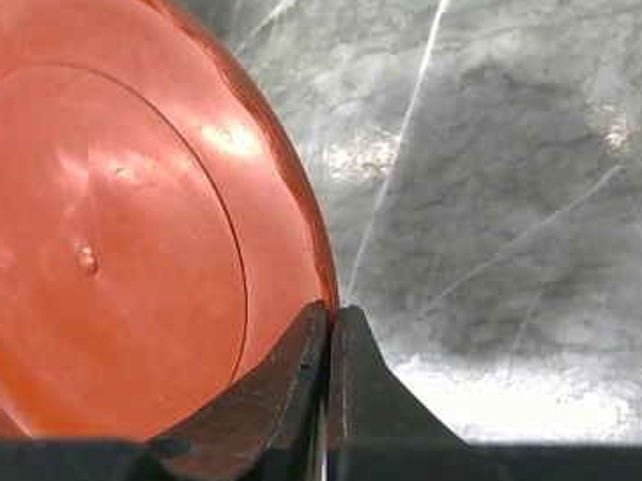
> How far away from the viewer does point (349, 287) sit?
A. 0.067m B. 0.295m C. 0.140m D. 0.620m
B
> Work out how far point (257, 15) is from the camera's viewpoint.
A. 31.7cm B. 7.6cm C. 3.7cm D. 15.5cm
A
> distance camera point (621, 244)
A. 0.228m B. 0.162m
A
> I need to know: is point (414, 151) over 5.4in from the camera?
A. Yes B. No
A
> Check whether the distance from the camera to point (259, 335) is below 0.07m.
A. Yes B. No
B
